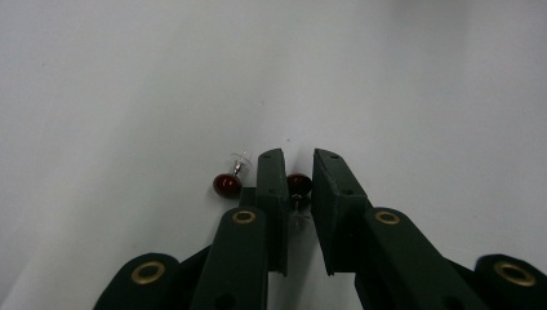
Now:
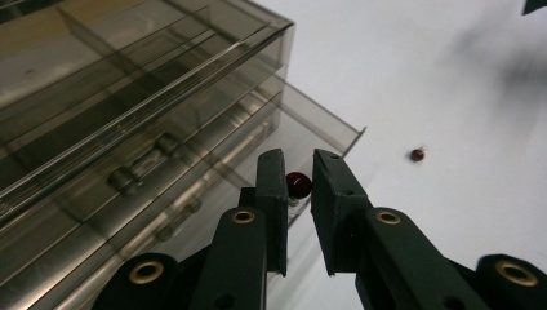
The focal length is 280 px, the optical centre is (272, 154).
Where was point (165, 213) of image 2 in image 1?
out of view
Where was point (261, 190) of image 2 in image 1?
on the gripper
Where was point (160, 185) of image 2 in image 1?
out of view
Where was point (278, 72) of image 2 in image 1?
out of view
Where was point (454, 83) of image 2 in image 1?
out of view
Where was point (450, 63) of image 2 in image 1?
out of view
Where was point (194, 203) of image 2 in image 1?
out of view
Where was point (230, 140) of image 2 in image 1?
out of view
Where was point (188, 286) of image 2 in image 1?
on the gripper
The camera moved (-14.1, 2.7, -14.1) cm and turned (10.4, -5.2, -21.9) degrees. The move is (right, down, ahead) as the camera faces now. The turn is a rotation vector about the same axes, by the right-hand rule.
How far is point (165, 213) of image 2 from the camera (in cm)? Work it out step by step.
In image 1: out of view, so can't triangulate
Estimated depth ~ 17.4 cm
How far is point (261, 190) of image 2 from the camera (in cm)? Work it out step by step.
In image 1: it moves with the camera, so can't triangulate
Estimated depth ~ 8.0 cm
